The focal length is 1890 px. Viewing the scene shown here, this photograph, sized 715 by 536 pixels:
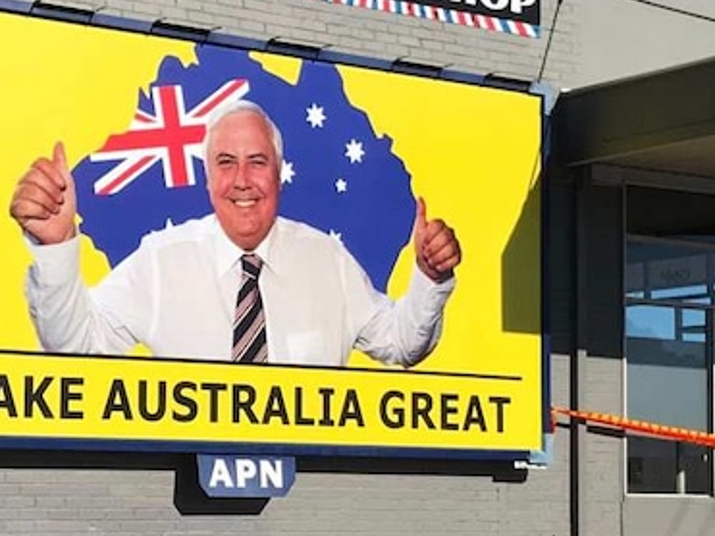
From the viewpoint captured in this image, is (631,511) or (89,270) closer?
(89,270)

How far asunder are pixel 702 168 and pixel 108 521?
20.8 feet

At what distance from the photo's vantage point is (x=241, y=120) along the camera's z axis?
49.0 feet

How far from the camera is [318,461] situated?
1515 cm

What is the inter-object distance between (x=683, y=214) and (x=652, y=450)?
2.19 meters

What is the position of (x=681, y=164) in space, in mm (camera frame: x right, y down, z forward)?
(2877, -916, 16718)

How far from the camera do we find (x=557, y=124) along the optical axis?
54.8ft

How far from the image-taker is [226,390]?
14.6 metres

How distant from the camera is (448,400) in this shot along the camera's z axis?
15.8 metres

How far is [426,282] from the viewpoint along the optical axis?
15.8 metres

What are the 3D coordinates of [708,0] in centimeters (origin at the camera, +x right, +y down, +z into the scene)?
(336, -256, 1799)

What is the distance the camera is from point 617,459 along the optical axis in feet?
54.8

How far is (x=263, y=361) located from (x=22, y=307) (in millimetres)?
2081

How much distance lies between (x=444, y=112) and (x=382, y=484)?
10.5 feet

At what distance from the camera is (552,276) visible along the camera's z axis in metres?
16.5

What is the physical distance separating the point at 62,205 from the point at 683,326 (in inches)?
247

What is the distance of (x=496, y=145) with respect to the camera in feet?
53.4

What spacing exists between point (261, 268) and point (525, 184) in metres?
2.77

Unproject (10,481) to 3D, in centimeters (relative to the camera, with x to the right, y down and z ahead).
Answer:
(-251, 154, 1373)

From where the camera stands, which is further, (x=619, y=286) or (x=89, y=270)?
(x=619, y=286)
